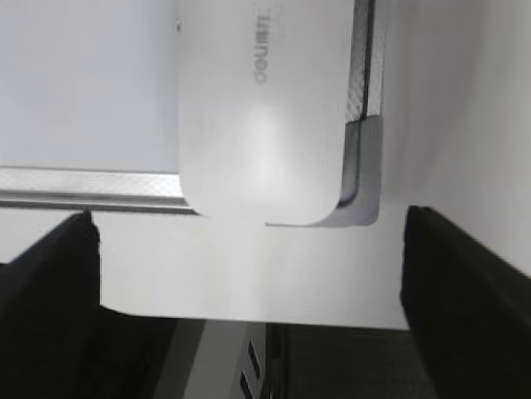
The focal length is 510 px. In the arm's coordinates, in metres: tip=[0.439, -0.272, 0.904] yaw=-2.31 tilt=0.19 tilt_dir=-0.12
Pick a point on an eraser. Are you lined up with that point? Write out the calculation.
Eraser: pixel (267, 60)
Going straight down, the gripper lands at: (267, 144)
Offset right in the picture ≈ 0.000 m
Offset up in the picture ≈ 0.033 m
Picture right, in the arm's axes = (cos(yaw), sin(yaw)) = (cos(-2.31), sin(-2.31)) = (-0.674, -0.739)
Picture up, in the arm's axes = (-sin(yaw), cos(yaw)) = (0.739, -0.674)
Move = offset right * picture right + offset up * picture up = 0.000 * (-0.674, -0.739) + 0.033 * (0.739, -0.674) = (0.024, -0.022) m
Goal = tip + move = (0.439, -0.272) + (0.024, -0.022) = (0.463, -0.294) m
Length of the move = sqrt(0.024^2 + (-0.022)^2) = 0.033 m
Lined up (within 0.02 m)? 0.033 >= 0.02, so no
